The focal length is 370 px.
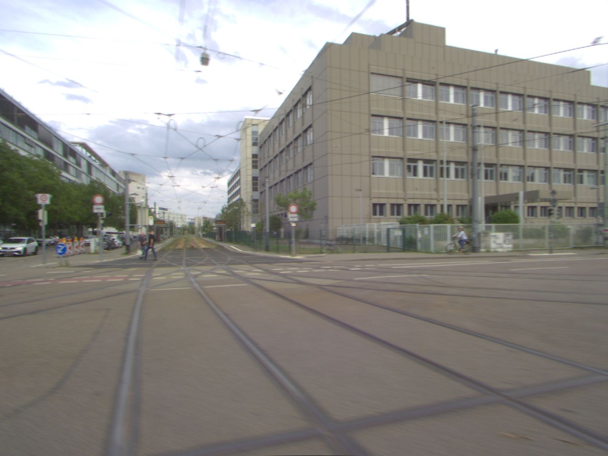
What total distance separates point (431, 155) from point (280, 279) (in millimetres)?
38325

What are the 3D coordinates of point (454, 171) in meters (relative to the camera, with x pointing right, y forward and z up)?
(19.02, 46.93, 6.81)

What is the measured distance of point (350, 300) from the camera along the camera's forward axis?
8.26m

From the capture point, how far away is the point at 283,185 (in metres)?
62.0

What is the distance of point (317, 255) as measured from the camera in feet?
80.2

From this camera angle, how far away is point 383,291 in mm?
9475

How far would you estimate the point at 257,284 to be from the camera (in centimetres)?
1139

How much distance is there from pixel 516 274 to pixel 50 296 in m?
14.0

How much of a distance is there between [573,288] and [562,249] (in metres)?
23.9

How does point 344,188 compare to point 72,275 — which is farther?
point 344,188

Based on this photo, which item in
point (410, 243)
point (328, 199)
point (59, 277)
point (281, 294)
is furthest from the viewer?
point (328, 199)

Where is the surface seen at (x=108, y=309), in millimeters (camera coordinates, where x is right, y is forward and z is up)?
(-3937, 7576, -1589)

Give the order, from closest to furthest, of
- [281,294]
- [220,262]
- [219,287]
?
1. [281,294]
2. [219,287]
3. [220,262]

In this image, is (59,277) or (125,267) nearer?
(59,277)

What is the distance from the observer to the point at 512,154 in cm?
4953

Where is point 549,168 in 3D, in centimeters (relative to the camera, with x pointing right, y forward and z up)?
(3432, 5166, 801)

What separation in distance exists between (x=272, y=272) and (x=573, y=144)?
57.0m

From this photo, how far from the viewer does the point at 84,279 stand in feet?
42.6

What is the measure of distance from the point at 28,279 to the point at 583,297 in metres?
16.6

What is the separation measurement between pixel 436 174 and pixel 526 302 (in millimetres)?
40843

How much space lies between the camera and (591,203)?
53577mm

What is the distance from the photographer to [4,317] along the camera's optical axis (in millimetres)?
6942
